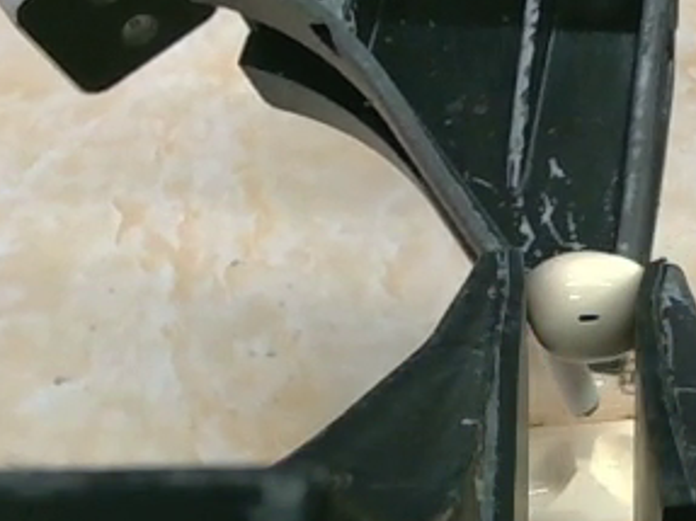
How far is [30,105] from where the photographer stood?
1.869 ft

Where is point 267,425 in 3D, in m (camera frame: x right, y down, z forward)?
(-0.029, 0.064, 0.439)

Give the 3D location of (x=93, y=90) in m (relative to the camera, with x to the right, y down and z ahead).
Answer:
(-0.061, -0.043, 0.276)

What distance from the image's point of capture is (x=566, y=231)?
177mm

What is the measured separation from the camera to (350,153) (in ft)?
1.715

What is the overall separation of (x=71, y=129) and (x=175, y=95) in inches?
2.03

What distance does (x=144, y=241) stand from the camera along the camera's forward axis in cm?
50.6

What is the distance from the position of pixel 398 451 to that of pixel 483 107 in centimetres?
11.6

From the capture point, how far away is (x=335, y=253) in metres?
0.487

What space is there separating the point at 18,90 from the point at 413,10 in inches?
16.43

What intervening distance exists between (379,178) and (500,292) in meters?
0.387

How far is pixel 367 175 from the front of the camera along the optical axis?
1.680ft

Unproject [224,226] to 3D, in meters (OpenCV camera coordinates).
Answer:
(-0.054, -0.017, 0.505)

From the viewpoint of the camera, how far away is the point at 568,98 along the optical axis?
0.607 feet

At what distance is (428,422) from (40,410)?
0.390 m

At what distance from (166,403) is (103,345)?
0.043 metres

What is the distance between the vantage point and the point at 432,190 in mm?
190

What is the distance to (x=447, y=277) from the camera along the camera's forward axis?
0.470 meters
